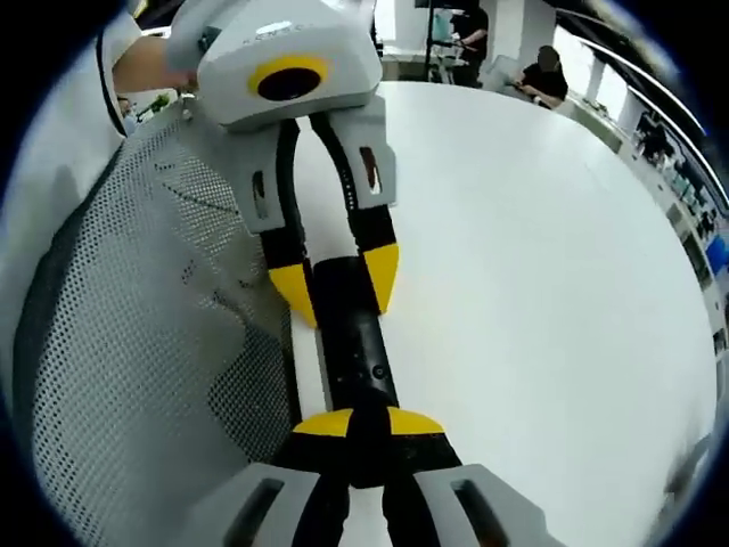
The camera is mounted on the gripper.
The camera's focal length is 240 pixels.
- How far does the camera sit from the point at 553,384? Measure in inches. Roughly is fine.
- ~5 in
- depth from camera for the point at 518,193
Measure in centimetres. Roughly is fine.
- ~23 cm
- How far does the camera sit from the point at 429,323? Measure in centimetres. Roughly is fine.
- ~16 cm
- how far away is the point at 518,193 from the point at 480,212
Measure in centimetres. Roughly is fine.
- ~8 cm
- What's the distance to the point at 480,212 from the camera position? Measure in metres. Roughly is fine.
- ~0.21 m
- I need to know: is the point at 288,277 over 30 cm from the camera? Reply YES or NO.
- NO
